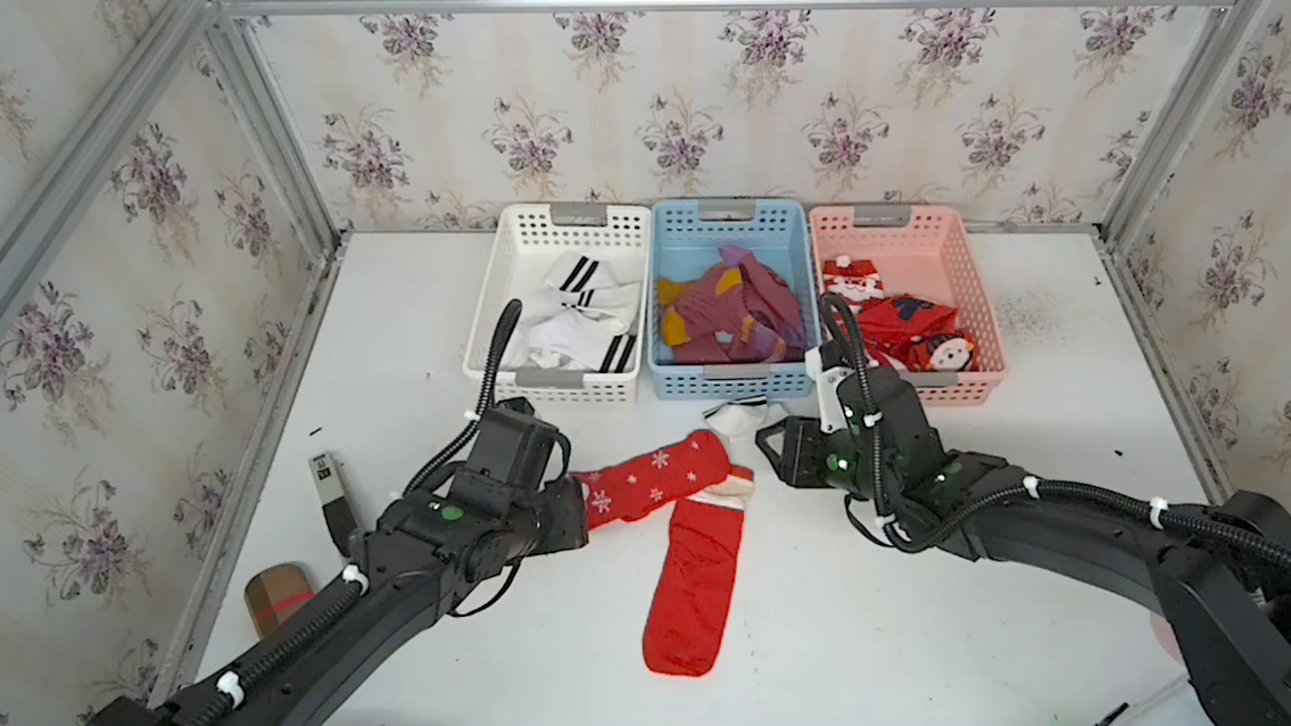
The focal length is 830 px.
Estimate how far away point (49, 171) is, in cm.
72.3
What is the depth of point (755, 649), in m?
0.841
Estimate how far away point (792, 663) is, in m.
0.830
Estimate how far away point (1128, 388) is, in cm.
106.4
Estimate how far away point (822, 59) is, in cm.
106.8
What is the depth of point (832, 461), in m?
0.775
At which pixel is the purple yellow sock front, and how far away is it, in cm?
(681, 324), 107.7 cm
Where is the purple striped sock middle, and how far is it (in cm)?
(741, 312), 102.8 cm
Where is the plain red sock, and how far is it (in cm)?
(692, 605), 86.7 cm
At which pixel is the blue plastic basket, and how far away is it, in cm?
(729, 278), 105.1 cm
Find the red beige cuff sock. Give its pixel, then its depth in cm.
(734, 491), 95.3 cm
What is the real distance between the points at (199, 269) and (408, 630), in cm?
61.4
